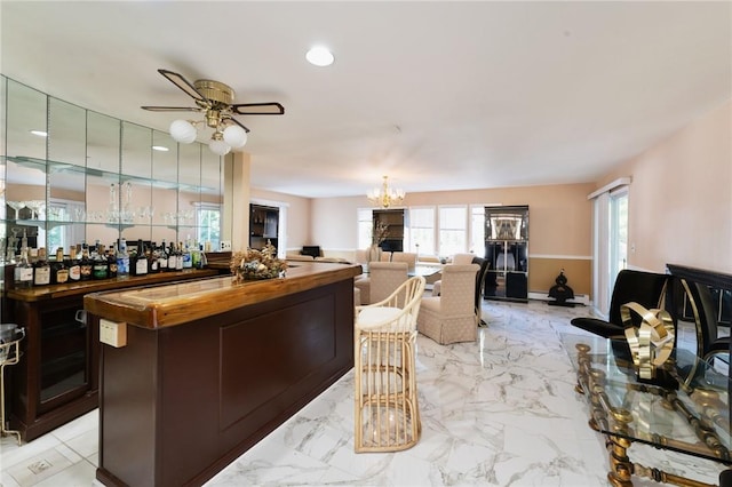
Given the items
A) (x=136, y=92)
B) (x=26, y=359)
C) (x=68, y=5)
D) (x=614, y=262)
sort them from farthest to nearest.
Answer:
(x=614, y=262) → (x=136, y=92) → (x=26, y=359) → (x=68, y=5)

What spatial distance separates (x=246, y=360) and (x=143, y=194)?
229cm

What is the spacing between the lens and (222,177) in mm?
3887

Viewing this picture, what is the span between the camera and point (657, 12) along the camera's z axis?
1.46m

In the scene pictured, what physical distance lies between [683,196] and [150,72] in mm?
4493

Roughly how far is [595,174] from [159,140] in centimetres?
630

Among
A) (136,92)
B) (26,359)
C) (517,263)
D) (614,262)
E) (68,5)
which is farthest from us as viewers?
(517,263)

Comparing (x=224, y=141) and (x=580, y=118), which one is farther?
(x=580, y=118)

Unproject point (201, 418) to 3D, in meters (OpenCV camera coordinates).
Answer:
(-0.85, 0.91, 1.62)

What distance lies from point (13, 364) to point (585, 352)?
157 inches

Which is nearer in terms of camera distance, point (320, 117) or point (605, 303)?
point (320, 117)

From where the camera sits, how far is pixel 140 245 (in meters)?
2.80

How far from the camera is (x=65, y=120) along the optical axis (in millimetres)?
2582

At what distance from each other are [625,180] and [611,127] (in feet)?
5.10

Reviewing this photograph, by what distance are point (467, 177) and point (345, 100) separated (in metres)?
3.70

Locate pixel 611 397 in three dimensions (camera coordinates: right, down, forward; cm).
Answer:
(146, 91, 185)

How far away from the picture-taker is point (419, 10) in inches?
57.5

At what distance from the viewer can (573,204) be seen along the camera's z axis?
20.2 ft

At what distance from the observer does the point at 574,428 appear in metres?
2.14

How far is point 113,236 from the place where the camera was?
113 inches

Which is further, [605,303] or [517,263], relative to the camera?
[517,263]

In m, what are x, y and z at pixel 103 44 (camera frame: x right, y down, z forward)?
(-1.49, -1.13, 1.77)

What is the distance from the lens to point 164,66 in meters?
1.99
